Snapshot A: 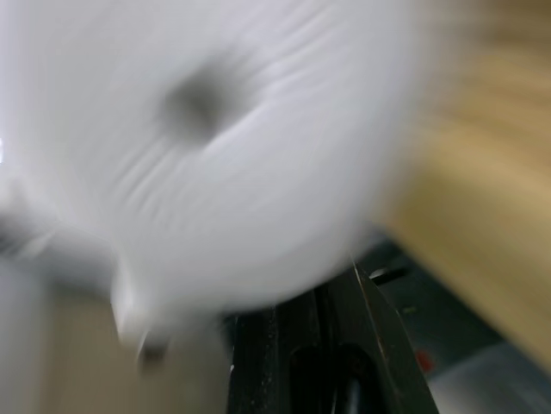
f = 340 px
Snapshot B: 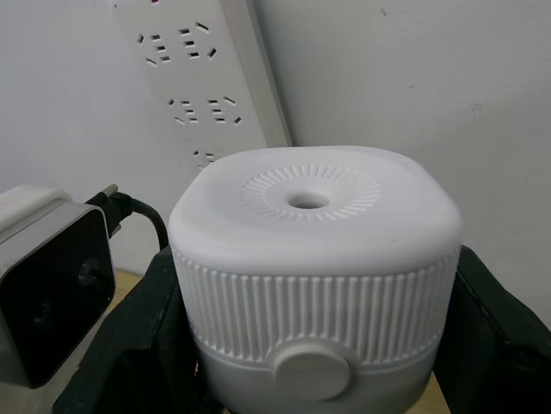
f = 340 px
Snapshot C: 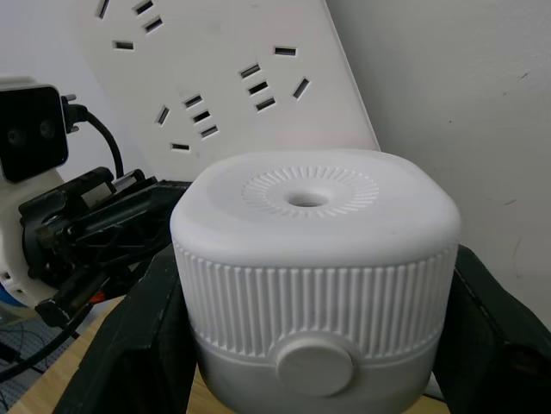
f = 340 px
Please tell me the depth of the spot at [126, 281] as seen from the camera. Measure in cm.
14.2
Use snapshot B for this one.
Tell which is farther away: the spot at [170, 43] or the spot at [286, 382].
spot at [170, 43]
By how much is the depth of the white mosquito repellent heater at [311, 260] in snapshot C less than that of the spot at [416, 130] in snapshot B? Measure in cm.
13.3
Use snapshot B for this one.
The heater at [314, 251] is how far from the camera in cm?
5.4
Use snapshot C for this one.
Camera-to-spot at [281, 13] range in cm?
10.5
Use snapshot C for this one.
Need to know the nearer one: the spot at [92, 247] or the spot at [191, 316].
spot at [191, 316]
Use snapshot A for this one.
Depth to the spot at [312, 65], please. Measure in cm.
7.7
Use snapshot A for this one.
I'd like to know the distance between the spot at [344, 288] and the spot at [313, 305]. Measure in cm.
0.8
